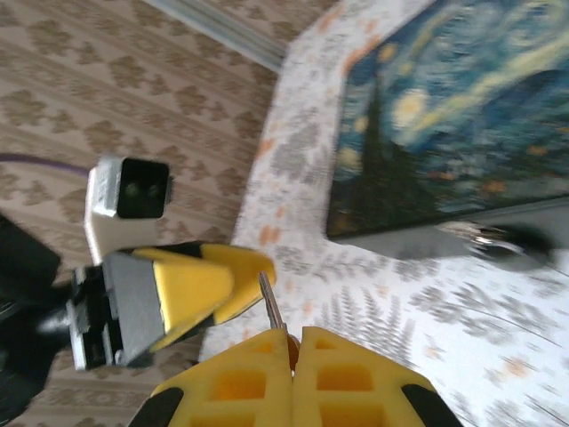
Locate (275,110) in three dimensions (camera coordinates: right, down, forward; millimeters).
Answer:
(-25, -215, 730)

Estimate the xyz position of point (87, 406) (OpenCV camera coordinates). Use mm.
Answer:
(-387, 374, 665)

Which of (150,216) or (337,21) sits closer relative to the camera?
(150,216)

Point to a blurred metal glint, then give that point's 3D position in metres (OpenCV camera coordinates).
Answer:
[480, 236], at (0.112, 0.013, 0.199)

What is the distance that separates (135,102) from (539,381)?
0.756 metres

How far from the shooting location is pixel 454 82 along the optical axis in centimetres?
21.6

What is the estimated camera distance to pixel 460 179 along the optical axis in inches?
7.62

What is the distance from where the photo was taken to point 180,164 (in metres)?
0.750

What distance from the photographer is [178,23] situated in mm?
745

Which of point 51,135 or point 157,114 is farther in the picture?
point 157,114

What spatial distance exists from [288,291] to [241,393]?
411 mm

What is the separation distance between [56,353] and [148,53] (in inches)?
25.35

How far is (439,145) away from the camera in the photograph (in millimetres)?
213

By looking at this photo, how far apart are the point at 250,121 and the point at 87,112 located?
0.339m

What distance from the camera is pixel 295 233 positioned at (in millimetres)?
507

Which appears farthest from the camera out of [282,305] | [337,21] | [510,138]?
[337,21]

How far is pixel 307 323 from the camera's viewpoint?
421 millimetres

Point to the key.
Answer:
(268,304)

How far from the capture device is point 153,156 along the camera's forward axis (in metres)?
0.724
